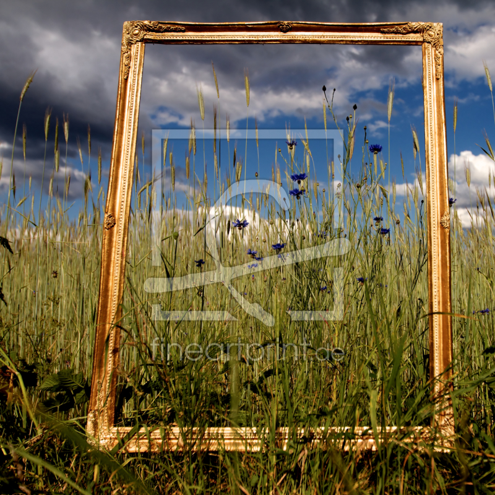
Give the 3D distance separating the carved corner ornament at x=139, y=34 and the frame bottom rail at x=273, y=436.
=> 32 inches
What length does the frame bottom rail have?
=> 24 inches
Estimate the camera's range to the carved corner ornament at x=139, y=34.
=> 32 inches
